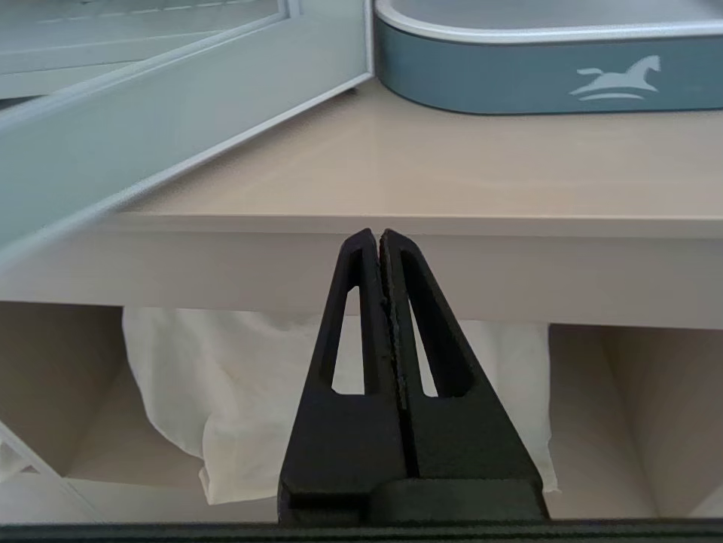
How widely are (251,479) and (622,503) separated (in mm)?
483

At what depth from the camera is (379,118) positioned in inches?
14.90

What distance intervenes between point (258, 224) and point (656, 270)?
0.246 m

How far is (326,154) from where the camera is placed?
34.3 centimetres

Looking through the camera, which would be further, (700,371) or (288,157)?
(700,371)

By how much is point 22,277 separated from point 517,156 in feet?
1.226

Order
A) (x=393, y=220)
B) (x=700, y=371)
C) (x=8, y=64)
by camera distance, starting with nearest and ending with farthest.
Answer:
(x=393, y=220), (x=8, y=64), (x=700, y=371)

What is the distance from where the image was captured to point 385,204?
0.300m

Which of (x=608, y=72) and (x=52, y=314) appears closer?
(x=608, y=72)

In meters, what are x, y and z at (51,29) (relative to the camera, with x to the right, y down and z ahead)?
(-0.258, -0.201, 0.394)

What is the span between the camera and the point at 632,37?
0.328 metres

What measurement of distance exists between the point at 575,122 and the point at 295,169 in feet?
0.665

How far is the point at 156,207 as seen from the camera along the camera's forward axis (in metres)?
0.308

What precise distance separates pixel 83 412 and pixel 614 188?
0.760 meters

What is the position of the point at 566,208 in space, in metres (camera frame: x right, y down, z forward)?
(0.118, -0.036, 0.290)

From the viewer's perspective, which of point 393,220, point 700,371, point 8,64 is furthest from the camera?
point 700,371

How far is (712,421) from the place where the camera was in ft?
1.739

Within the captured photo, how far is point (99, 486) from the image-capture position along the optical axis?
2.266ft

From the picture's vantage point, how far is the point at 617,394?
28.98 inches

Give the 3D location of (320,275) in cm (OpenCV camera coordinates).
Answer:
(-2.8, 0.3, 33.3)

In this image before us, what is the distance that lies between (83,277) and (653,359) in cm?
66.4

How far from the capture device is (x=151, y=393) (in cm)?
61.9

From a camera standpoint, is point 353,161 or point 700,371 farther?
point 700,371
